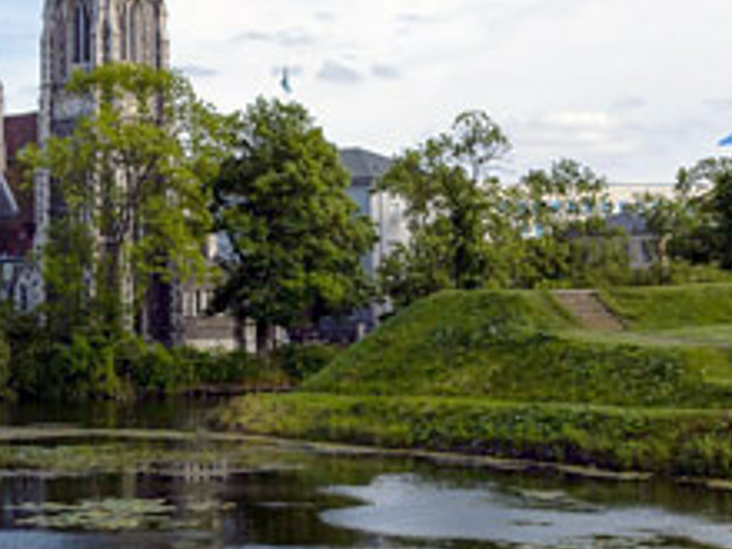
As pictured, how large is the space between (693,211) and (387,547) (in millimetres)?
57665

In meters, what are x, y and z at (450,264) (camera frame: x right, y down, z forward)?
(3.73, -0.47, 75.21)

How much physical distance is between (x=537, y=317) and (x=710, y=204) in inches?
1030

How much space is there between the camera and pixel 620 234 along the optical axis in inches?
3097

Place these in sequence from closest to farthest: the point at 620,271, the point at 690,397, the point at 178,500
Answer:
the point at 178,500 → the point at 690,397 → the point at 620,271

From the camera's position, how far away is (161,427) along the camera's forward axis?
55142 millimetres

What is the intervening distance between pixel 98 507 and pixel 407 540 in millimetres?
6657

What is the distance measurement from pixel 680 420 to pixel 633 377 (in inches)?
222

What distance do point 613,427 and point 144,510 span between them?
1257 centimetres

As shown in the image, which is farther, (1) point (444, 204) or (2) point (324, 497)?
(1) point (444, 204)

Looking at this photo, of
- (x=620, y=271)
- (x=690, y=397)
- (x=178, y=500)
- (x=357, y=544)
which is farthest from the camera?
(x=620, y=271)

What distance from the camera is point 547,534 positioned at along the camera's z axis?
27.0 metres

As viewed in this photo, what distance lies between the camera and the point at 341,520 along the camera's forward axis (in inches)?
1126

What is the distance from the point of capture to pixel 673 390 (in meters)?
40.1

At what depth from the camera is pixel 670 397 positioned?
40.0 meters

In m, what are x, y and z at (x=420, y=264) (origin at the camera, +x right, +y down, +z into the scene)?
(2.42, -0.47, 75.90)

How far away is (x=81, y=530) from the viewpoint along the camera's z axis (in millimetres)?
26604

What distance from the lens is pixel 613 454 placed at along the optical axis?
37.2 m

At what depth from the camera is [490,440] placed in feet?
135

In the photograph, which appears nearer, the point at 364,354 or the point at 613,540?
the point at 613,540

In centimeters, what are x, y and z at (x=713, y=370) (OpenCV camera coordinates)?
(809, 224, 4054)

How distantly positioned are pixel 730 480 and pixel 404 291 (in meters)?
43.4
